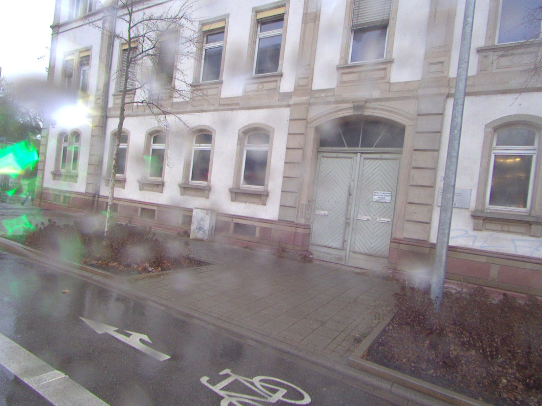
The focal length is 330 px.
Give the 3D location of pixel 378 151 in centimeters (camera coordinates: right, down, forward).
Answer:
(296, -138, 934)

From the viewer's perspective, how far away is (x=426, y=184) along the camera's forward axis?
26.8ft

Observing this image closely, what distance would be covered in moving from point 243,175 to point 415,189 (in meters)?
5.45

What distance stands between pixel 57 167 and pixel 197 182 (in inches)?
372

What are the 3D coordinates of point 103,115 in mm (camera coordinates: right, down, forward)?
(-7605, -3815, 15091)

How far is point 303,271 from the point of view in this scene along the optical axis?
7.93m

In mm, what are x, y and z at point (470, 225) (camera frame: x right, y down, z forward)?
(4586, 509, 7765)

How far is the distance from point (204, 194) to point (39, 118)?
9.14 metres

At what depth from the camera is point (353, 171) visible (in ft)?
31.8

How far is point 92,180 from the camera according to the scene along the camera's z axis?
15.1 metres

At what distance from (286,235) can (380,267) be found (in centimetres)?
278

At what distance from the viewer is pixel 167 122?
1315cm

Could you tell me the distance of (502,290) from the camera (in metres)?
7.31

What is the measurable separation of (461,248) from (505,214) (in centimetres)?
117

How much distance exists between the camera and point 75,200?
15.8m

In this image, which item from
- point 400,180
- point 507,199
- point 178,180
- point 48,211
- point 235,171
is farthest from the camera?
point 48,211

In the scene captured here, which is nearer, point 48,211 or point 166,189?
point 166,189

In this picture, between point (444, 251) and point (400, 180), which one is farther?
point (400, 180)

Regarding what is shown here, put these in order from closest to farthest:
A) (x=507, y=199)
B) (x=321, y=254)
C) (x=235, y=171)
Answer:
1. (x=507, y=199)
2. (x=321, y=254)
3. (x=235, y=171)

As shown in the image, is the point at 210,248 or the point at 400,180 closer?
the point at 400,180

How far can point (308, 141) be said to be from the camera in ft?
32.8

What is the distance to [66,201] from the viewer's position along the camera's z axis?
645 inches

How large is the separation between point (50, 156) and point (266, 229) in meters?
13.7
